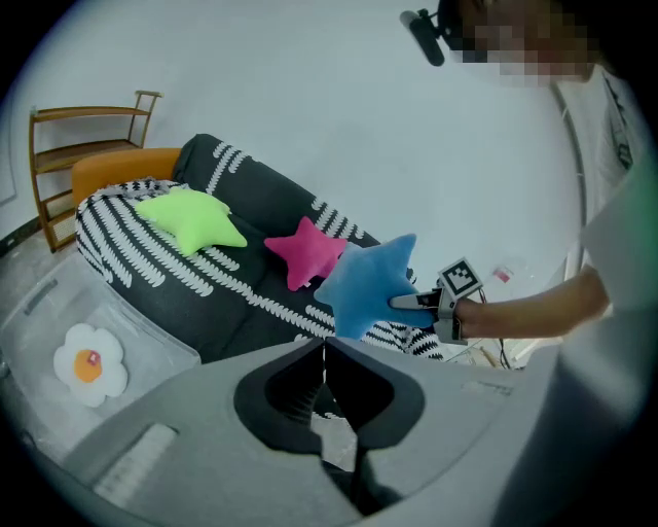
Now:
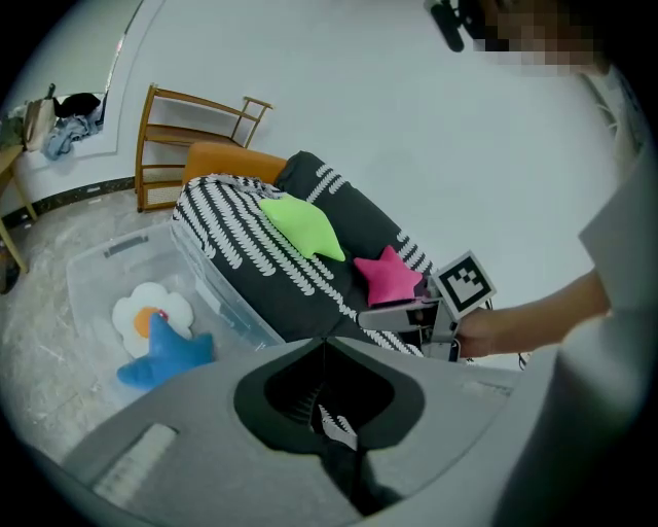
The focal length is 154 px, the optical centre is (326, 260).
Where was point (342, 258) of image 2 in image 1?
[244, 244]
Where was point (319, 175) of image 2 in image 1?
[216, 156]
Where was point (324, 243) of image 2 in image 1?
[216, 232]
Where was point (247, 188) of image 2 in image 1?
[137, 193]
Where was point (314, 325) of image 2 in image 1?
[214, 328]
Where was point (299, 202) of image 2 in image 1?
[181, 192]
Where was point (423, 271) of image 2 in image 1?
[347, 236]
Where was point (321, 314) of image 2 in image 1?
[222, 313]
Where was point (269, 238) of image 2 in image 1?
[158, 242]
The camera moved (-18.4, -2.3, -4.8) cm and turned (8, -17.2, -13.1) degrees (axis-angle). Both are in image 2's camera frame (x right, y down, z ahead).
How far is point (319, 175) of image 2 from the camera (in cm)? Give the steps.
In image 1: (216, 156)
Lens distortion: too large to triangulate
Depth ~ 86.1 cm
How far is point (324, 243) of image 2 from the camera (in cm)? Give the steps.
In image 1: (216, 232)
Lens distortion: too large to triangulate
Depth ~ 55.7 cm
